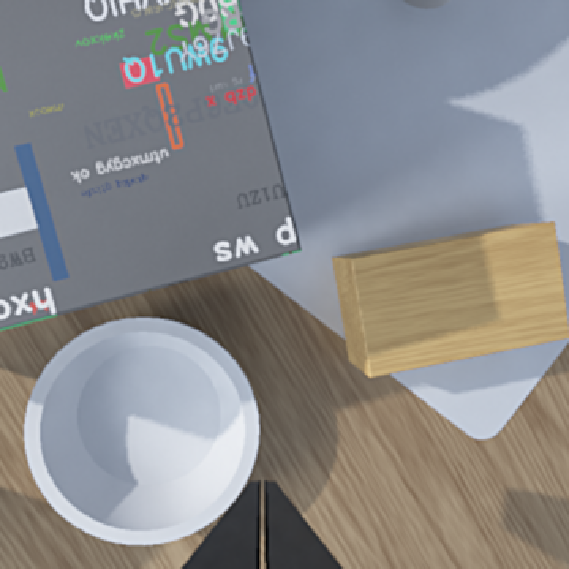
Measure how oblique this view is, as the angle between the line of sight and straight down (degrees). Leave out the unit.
9
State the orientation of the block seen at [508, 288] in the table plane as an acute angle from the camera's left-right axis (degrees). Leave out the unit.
10
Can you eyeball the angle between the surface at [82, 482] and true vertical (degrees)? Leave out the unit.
26
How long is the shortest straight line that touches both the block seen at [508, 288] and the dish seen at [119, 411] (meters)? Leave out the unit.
0.040
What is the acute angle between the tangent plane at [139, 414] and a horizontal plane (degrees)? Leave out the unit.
0
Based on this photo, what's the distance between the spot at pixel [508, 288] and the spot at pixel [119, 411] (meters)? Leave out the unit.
0.146
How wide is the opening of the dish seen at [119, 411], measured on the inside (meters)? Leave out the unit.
0.070
